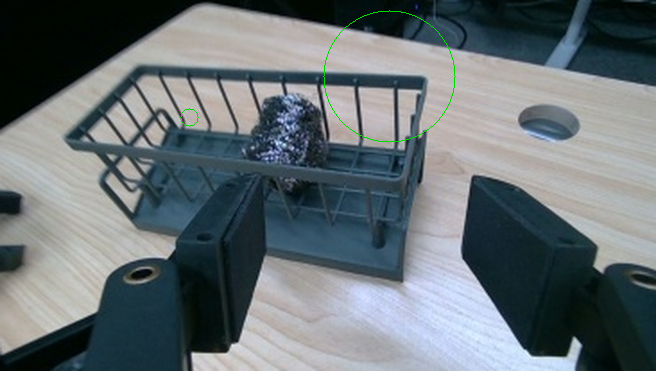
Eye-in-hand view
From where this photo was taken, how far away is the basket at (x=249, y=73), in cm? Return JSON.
{"estimate_cm": 28.3}

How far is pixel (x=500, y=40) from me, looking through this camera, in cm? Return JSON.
{"estimate_cm": 159.7}

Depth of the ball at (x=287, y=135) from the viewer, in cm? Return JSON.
{"estimate_cm": 23.7}

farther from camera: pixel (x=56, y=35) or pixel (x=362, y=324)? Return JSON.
{"estimate": "pixel (x=56, y=35)"}

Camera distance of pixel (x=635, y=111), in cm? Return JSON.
{"estimate_cm": 34.0}

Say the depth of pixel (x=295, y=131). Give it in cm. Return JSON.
{"estimate_cm": 23.8}

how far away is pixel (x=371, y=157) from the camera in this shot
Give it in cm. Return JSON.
{"estimate_cm": 29.6}

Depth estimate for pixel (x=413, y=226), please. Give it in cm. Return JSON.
{"estimate_cm": 29.5}

